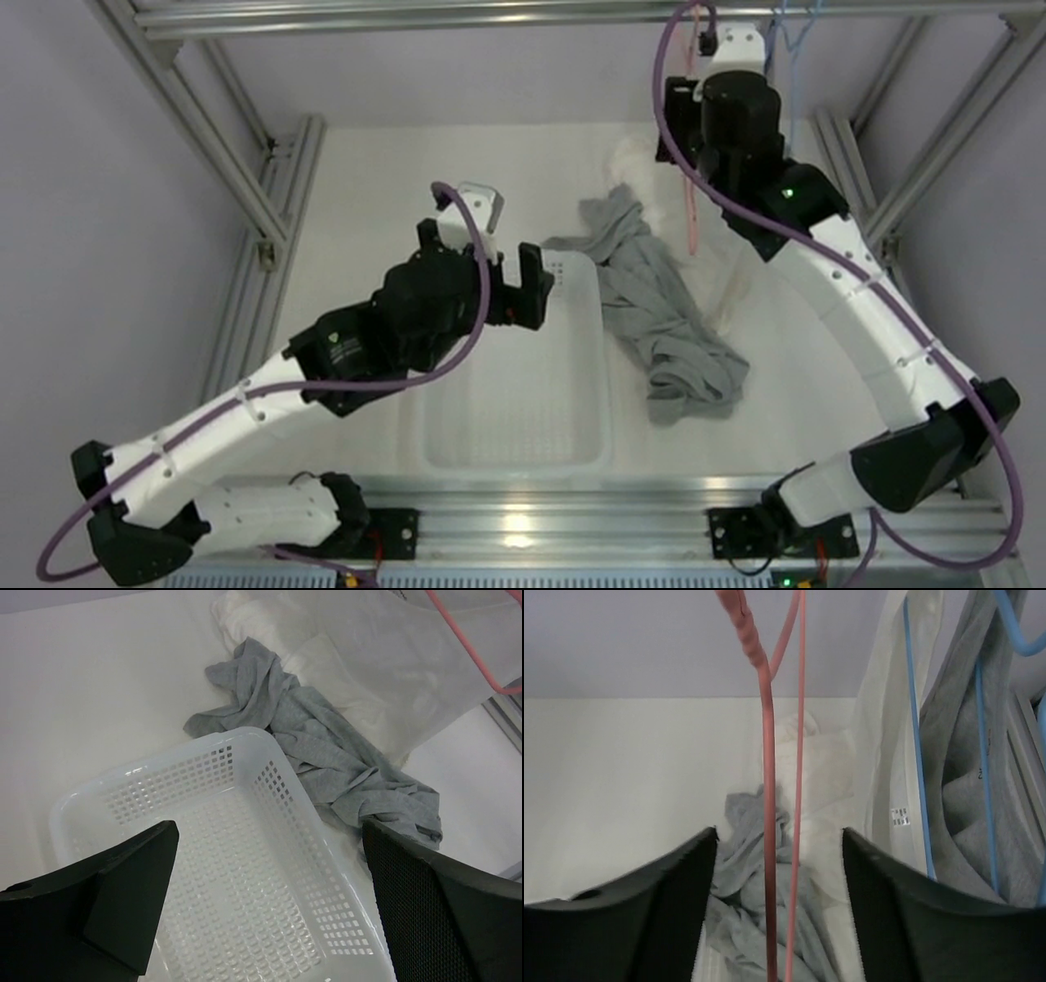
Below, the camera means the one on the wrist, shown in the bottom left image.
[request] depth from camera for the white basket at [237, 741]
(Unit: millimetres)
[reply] 395
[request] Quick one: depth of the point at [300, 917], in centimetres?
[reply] 42.0
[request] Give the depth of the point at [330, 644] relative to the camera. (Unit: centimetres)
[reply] 53.6
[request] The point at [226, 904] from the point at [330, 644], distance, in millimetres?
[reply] 442
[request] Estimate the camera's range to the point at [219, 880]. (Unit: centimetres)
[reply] 42.3
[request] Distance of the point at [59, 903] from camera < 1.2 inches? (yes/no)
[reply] No.
